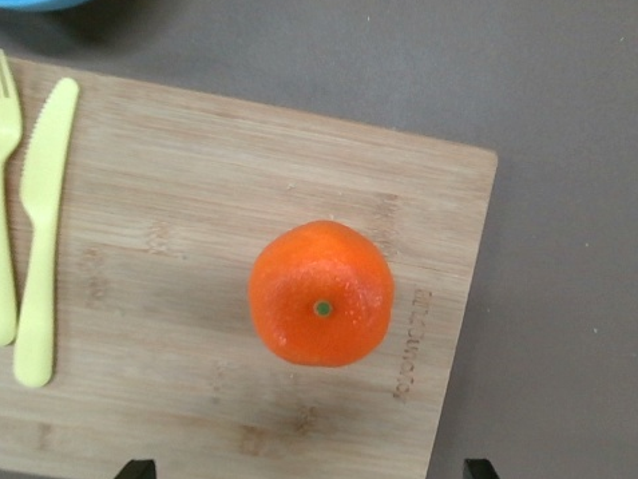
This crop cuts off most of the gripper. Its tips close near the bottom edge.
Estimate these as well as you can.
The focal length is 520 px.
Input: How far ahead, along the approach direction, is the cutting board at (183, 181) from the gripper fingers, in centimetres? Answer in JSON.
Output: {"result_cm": 13}
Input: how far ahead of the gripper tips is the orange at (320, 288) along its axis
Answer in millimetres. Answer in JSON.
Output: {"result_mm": 76}
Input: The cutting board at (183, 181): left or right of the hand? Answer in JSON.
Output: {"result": "left"}
